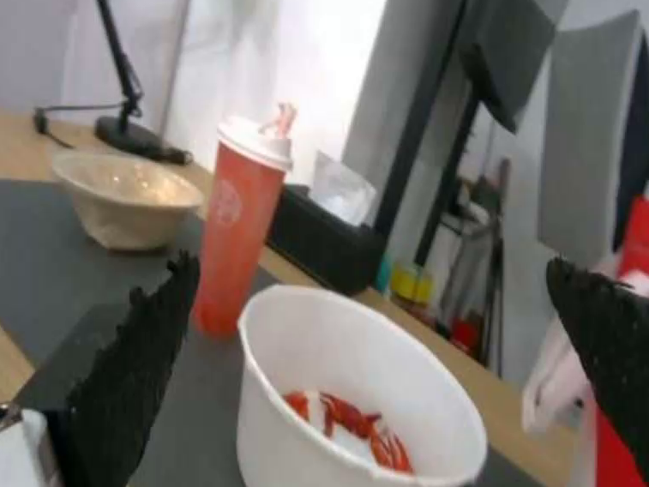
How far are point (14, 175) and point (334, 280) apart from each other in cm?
51.4

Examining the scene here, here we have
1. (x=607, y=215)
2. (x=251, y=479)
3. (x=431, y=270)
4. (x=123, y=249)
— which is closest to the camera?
(x=251, y=479)

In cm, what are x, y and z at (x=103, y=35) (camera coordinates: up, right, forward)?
(44.6, -63.2, 123.1)

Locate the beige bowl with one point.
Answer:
(124, 196)

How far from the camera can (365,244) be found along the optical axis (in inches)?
30.04

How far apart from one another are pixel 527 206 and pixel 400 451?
2.635 meters

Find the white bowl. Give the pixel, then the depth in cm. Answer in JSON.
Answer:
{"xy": [357, 416], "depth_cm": 46.2}

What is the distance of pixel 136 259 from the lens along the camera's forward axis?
0.578m

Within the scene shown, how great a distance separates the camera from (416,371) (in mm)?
448

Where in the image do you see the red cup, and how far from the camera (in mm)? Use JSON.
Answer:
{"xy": [242, 221], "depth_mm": 468}

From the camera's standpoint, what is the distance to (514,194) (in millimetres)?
2735

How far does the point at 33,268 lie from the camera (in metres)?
0.472

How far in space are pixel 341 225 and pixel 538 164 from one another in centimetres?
235.9

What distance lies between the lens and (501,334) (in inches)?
108.78

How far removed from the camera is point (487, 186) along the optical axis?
2.493 meters

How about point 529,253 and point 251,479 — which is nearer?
point 251,479

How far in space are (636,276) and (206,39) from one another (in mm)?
1069

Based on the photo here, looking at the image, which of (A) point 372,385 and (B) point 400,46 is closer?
(A) point 372,385

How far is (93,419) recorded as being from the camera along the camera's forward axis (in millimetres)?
77

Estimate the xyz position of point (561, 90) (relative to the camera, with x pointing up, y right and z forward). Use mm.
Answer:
(475, 984, 1691)
